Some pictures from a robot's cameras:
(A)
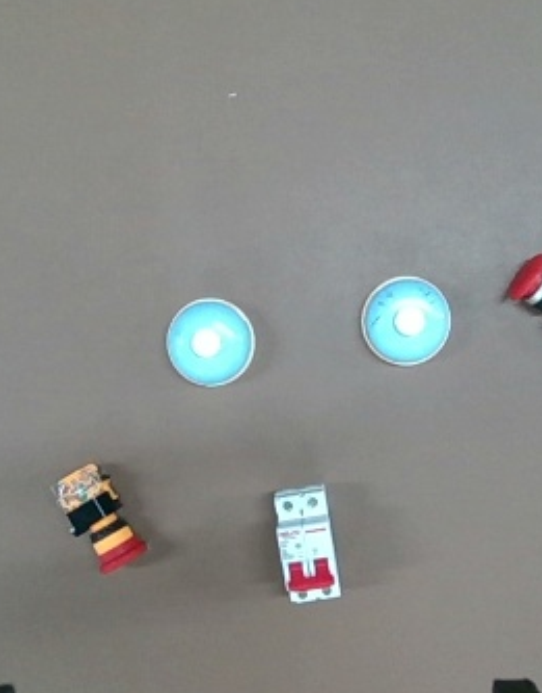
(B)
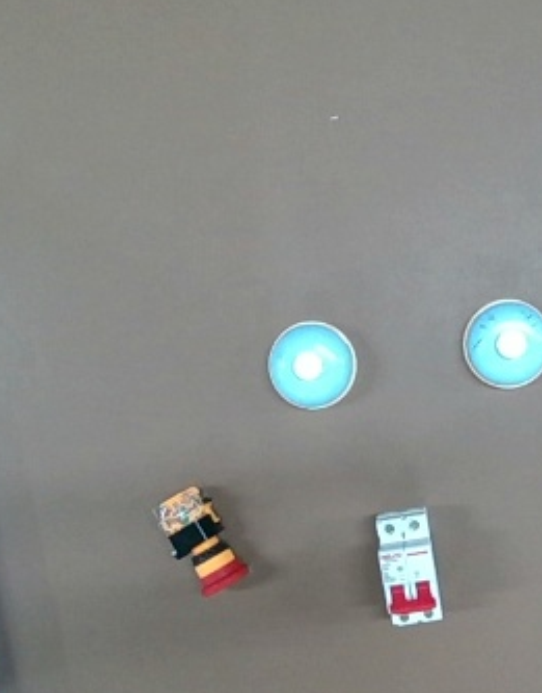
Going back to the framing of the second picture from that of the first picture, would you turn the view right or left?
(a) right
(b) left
b
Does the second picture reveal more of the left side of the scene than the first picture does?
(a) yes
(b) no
a
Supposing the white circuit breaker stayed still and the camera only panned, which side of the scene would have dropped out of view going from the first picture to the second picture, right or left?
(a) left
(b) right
b
